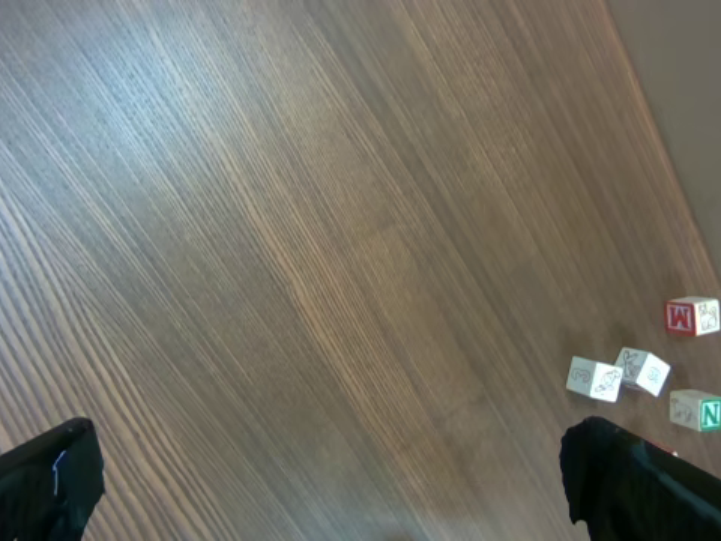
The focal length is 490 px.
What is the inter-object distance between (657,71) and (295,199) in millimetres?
354

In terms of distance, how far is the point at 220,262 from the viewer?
1.121 ft

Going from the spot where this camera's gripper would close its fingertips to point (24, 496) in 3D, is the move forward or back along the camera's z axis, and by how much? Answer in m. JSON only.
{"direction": "back", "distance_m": 0.024}

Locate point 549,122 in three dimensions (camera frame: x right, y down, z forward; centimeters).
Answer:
(16.5, -13.0, 43.4)

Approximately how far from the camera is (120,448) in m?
0.321

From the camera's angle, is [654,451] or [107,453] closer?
[654,451]

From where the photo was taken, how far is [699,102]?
434 millimetres

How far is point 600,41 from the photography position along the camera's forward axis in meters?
0.452

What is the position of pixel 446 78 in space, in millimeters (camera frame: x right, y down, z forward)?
(70, -156, 401)

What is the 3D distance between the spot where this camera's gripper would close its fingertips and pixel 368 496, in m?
0.320

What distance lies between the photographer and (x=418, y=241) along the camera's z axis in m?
0.393

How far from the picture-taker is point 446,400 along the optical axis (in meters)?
0.403

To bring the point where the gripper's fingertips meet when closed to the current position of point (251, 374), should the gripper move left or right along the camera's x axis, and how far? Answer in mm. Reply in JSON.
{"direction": "left", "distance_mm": 74}

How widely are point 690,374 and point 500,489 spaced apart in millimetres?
236

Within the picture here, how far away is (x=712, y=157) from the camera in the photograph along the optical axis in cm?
44.9

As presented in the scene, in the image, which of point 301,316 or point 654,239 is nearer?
point 301,316

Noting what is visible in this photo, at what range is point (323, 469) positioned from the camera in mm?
368

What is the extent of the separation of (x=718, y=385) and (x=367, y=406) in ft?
1.259

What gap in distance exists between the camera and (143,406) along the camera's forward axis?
12.82 inches

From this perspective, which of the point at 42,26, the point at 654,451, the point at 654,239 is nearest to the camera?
the point at 654,451

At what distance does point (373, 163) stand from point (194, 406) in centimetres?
22.3

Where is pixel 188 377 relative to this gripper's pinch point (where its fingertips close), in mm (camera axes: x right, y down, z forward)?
(-115, 41, 240)

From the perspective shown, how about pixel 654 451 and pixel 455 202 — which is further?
pixel 455 202

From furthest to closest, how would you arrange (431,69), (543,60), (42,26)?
(543,60)
(431,69)
(42,26)

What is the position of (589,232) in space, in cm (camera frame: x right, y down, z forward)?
(20.8, -3.5, 45.1)

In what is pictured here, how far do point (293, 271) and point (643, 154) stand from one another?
0.354 meters

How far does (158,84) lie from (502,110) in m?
0.274
